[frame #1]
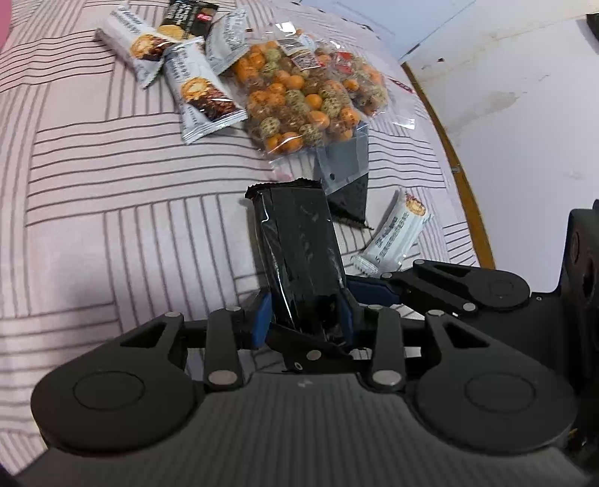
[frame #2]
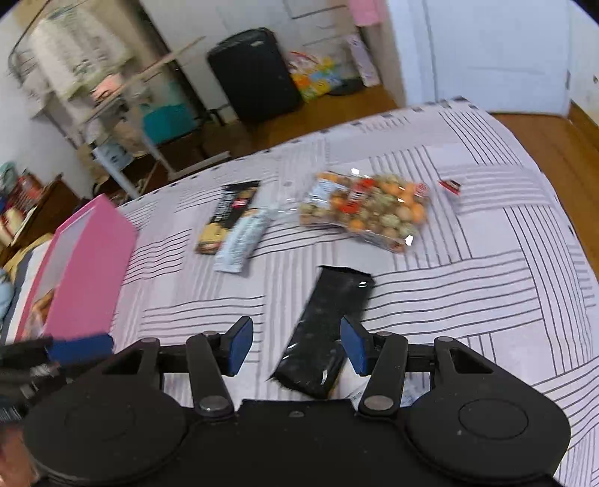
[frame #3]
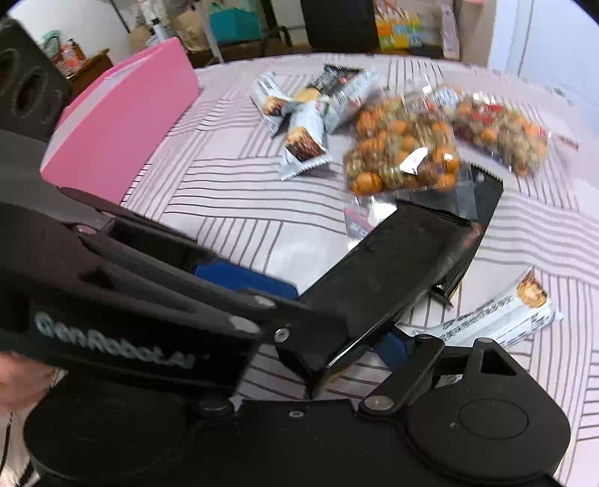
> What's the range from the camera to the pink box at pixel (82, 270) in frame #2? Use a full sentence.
The estimated depth of the pink box at pixel (82, 270) in frame #2 from the camera is 33.5 cm.
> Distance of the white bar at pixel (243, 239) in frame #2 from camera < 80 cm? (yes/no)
yes
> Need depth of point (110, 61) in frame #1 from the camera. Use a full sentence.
Point (110, 61) in frame #1 appears at a camera distance of 16.2 cm.
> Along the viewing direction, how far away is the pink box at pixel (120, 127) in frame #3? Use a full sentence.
The z-distance from the camera to the pink box at pixel (120, 127) in frame #3 is 25.4 cm.
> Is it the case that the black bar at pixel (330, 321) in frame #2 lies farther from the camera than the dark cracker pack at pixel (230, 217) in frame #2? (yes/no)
no
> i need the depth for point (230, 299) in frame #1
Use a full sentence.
The range from the camera to point (230, 299) in frame #1 is 16.4 cm.
